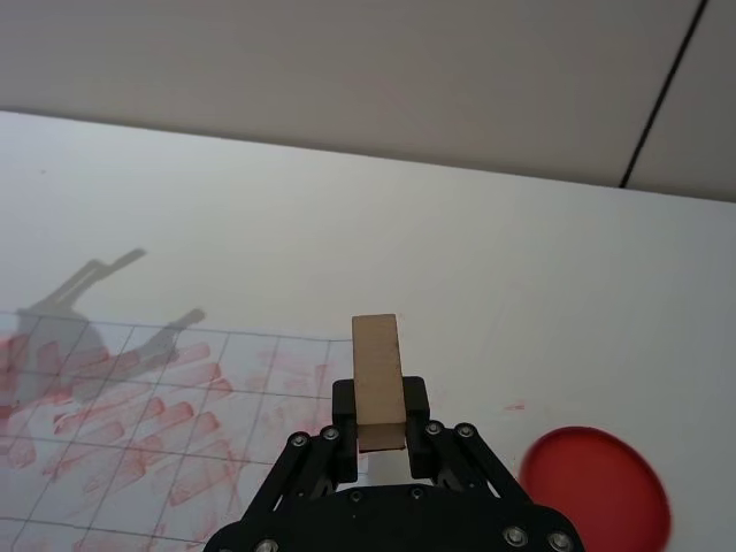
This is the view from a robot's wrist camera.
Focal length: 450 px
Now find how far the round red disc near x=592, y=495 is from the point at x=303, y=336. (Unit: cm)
18.1 centimeters
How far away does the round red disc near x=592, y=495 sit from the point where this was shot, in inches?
8.7 inches
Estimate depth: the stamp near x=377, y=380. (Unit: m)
0.163 meters
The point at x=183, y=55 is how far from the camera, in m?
0.391 meters
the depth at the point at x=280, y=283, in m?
0.318 meters
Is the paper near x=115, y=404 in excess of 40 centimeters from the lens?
no
